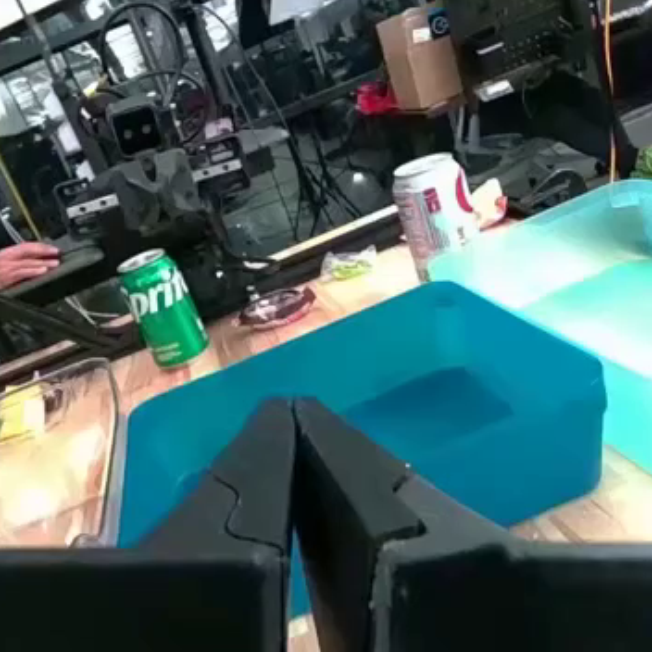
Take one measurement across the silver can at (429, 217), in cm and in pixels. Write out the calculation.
Real span ≈ 6.5 cm
Opposite edges: (402, 225), (471, 205)
Apparent span = √((471 - 402)² + (225 - 205)²) = 72 px
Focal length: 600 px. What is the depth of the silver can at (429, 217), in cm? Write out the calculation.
Depth = focal length × real span / apparent span = 600 × 6.5 / 72 = 54.2 cm
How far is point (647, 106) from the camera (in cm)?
341.2
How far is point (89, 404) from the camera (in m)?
0.662
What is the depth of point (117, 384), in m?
0.689
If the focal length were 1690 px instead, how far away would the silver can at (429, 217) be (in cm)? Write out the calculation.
Depth = focal length × real span / apparent span = 1690 × 6.5 / 72 = 152.6 cm
